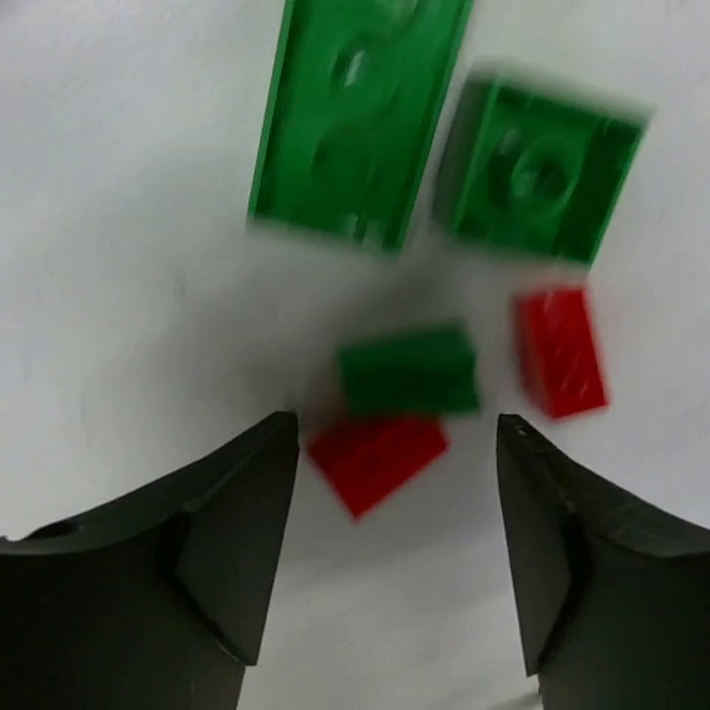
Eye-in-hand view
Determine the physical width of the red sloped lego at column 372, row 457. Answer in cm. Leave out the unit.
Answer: 2.6
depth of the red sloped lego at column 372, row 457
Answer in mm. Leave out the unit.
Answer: 144
